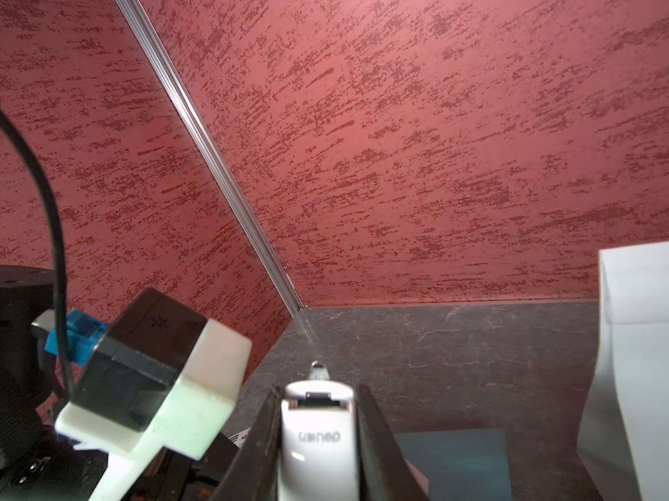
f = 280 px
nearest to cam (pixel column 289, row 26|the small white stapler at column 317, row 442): the small white stapler at column 317, row 442
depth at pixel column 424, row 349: 20.5 inches
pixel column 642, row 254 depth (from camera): 6.5 inches
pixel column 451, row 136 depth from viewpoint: 17.9 inches
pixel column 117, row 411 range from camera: 3.3 inches
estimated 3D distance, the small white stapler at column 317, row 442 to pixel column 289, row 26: 22.6 inches
